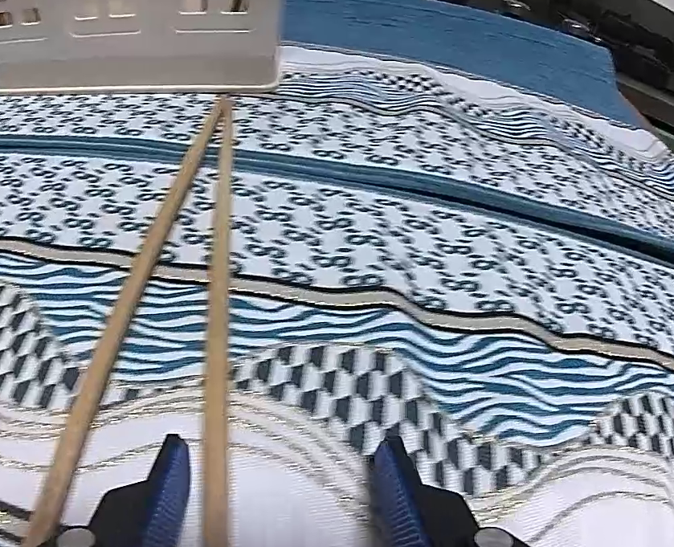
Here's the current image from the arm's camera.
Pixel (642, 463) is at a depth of 138 millimeters.
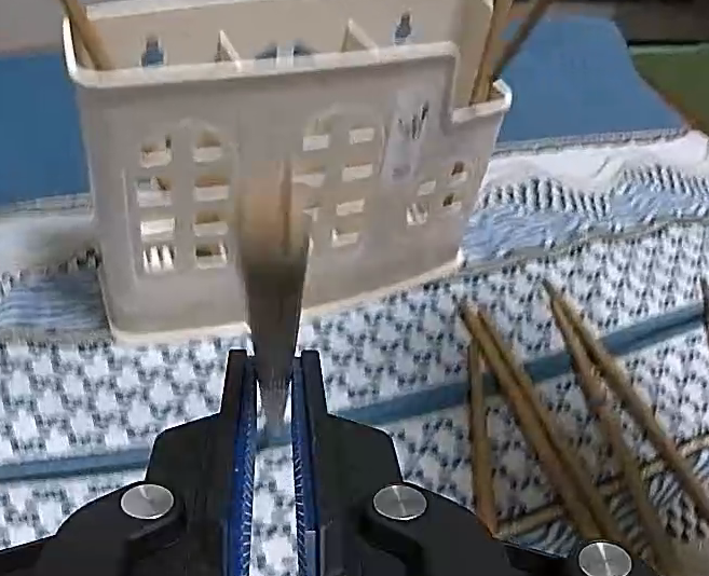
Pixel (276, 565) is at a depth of 246 millimeters.
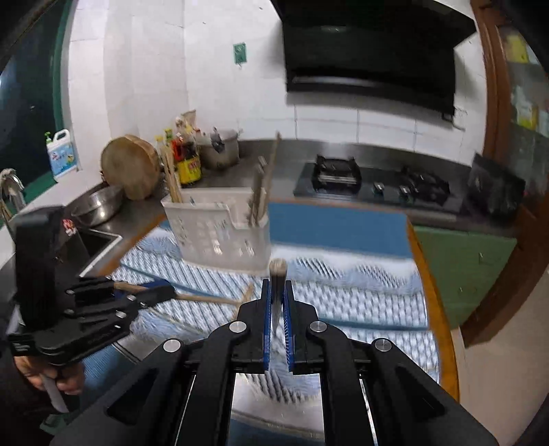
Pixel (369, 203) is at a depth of 659 millimeters.
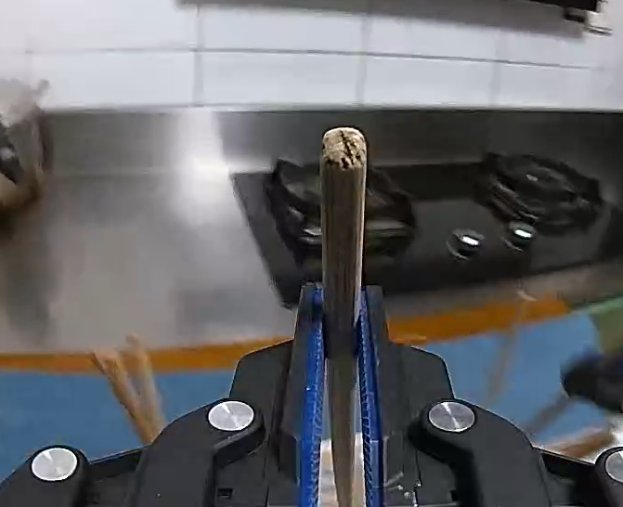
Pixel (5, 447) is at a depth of 457 millimeters.
